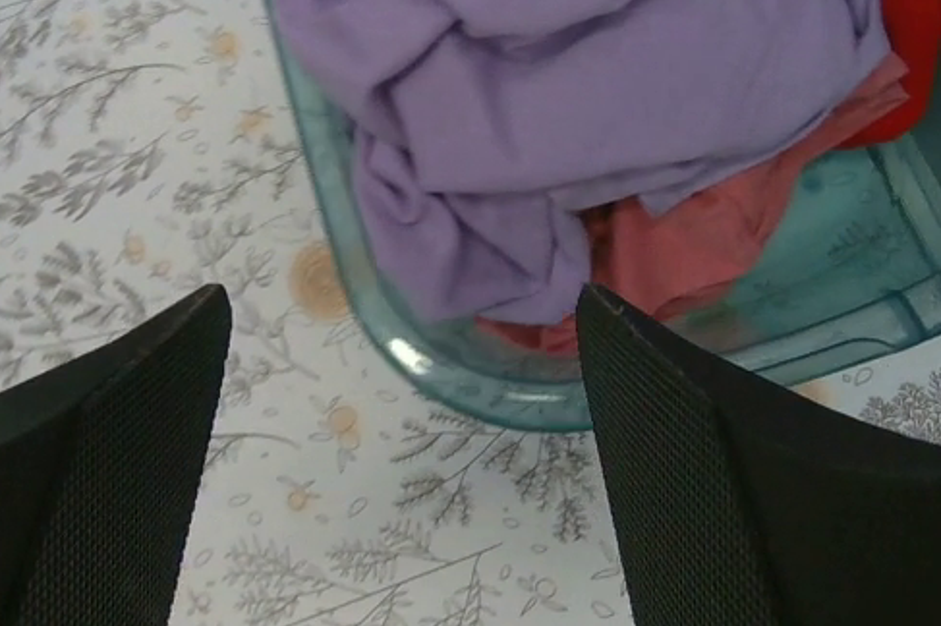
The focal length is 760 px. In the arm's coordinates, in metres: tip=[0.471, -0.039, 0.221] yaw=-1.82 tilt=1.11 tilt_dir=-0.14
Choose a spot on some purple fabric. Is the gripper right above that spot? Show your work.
Purple fabric: at (555, 22)
Where the gripper would land: (489, 340)
Offset right in the picture ≈ 0.029 m
Offset up in the picture ≈ 0.095 m
Picture right, in the arm's axes = (cos(yaw), sin(yaw)) = (cos(-1.82), sin(-1.82)) = (-0.247, -0.969)
Picture up, in the arm's axes = (-sin(yaw), cos(yaw)) = (0.969, -0.247)
Move = offset right × picture right + offset up × picture up = 0.029 × (-0.247, -0.969) + 0.095 × (0.969, -0.247) = (0.085, -0.052) m
Target = tip + move = (0.471, -0.039) + (0.085, -0.052) = (0.556, -0.091) m
Distance to move = √(0.085² + (-0.052)²) = 0.100 m
Lined up (within 0.02 m)? 0.100 ≥ 0.02, so no
